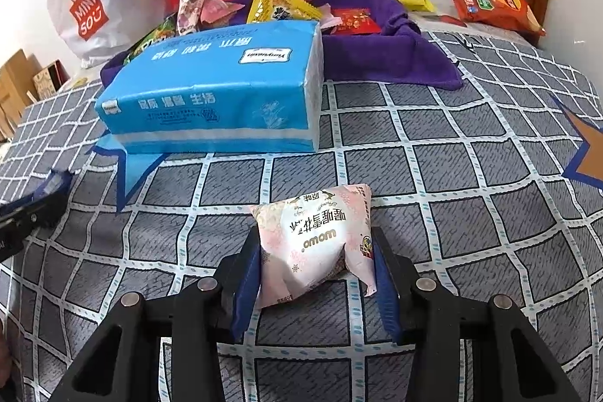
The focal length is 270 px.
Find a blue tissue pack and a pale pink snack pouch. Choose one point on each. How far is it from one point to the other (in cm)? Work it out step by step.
Blue tissue pack: pixel (216, 88), depth ≈ 12.5 cm
Pale pink snack pouch: pixel (316, 243), depth ≈ 9.9 cm
Offset in the image plane ≈ 8.6 cm
Depth offset = 12.5 − 9.9 = 2.6 cm
Distance = √(offset in the image plane² + depth offset²) = √(8.6² + 2.6²) = 9.0 cm
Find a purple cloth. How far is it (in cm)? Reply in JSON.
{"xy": [420, 62], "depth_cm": 19.6}
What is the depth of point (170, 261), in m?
0.117
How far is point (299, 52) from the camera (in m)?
0.135
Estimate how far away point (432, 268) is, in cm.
10.9
